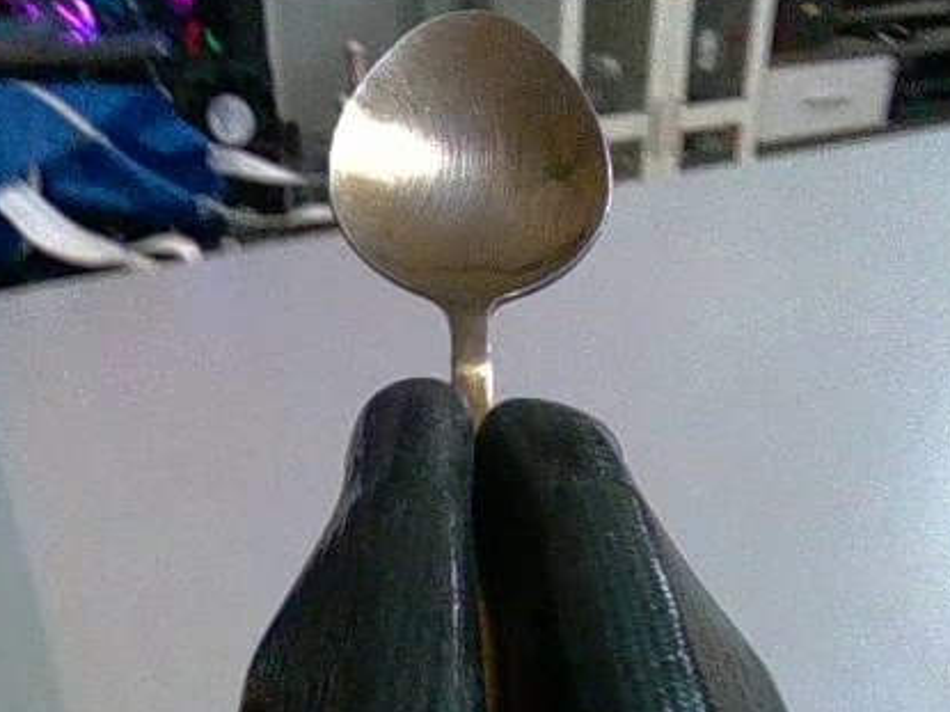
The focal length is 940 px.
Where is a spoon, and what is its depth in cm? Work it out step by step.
Pixel: (472, 182)
Edge pixels: (381, 271), (596, 119)
Size in pixels = √((596 − 381)² + (271 − 119)²) = 263 px
Physical size ≈ 3.9 cm
Depth = focal length × physical size / size in pixels = 940 × 3.9 / 263 = 13.9 cm
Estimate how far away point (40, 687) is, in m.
0.276
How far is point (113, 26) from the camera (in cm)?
112.2
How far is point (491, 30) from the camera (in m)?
0.141
